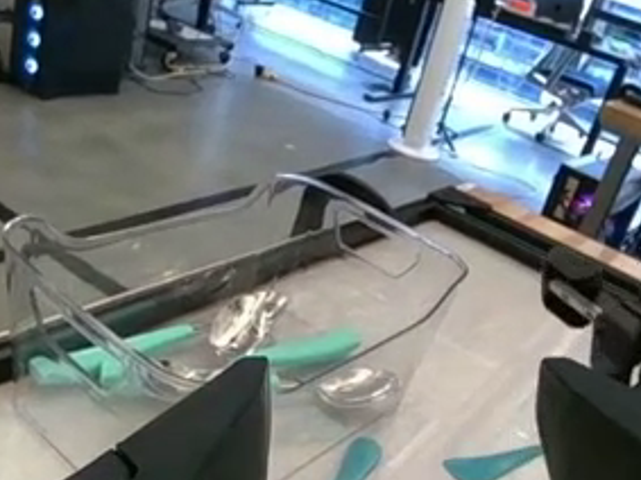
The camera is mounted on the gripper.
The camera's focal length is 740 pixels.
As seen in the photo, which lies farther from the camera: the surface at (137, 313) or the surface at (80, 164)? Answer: surface at (80, 164)
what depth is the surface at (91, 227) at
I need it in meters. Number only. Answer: 2.38
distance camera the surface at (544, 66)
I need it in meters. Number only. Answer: 4.19
